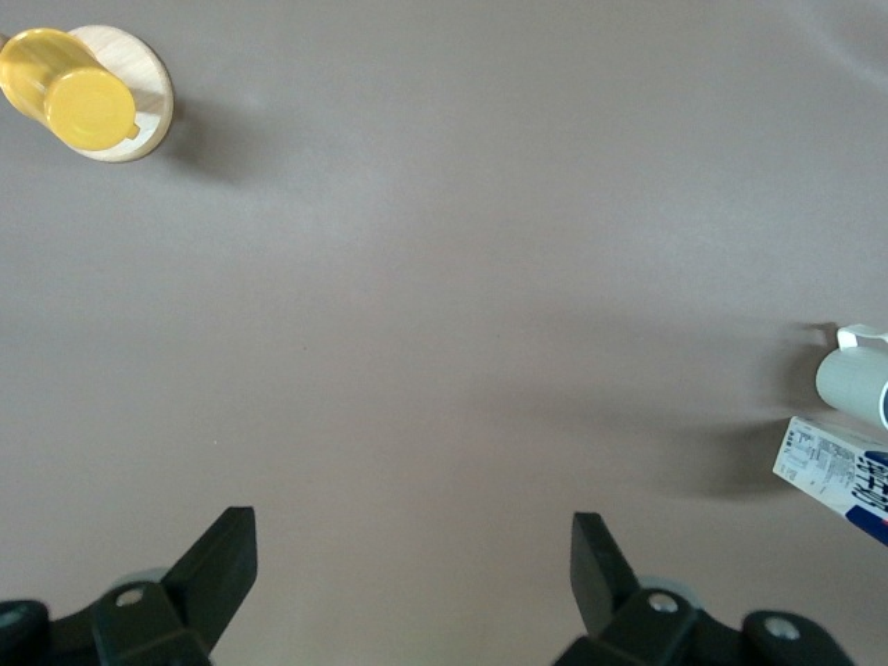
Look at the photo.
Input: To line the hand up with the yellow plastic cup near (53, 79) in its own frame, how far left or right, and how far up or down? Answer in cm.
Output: left: 28.3 cm; up: 23.3 cm
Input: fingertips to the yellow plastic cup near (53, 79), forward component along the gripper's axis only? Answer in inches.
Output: 10.0 in
